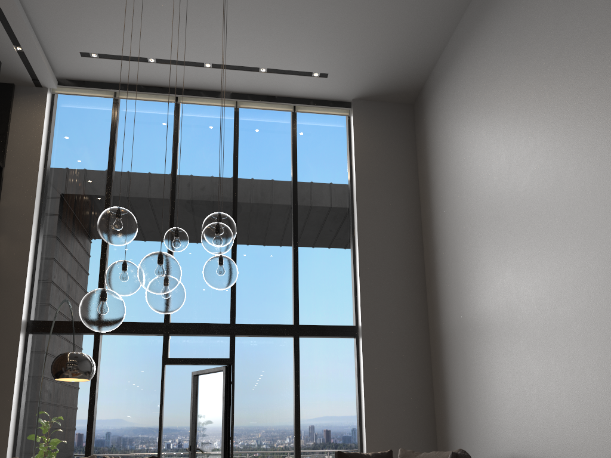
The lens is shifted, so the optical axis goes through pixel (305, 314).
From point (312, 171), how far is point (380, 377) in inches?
126

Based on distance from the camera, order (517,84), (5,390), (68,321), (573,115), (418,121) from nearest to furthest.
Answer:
(573,115), (517,84), (5,390), (68,321), (418,121)

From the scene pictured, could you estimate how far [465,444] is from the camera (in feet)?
19.8

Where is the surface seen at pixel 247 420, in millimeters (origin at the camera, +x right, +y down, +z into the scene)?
(-750, 1383, 6800)

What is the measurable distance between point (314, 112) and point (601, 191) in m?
4.92

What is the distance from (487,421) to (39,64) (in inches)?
275

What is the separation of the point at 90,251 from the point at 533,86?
559cm

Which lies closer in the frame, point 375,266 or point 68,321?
point 68,321

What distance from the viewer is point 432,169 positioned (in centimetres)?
717

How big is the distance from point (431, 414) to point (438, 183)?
10.1 ft

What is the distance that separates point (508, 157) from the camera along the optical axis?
520 cm

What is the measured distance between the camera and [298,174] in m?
7.71

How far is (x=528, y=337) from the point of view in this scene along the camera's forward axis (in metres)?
4.79

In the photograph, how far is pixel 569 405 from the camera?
13.8 feet

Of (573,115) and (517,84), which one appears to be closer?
(573,115)

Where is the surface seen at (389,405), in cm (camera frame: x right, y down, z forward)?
(111, 120, 684)

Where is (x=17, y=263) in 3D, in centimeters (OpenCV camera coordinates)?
(-362, -63, 656)

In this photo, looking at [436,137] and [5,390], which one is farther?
[436,137]

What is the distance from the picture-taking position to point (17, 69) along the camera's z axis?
680 cm

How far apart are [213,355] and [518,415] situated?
3.82 m

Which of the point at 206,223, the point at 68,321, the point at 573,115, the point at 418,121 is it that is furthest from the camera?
the point at 418,121

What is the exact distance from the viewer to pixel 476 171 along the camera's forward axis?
5875 millimetres

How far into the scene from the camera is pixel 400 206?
7533 mm
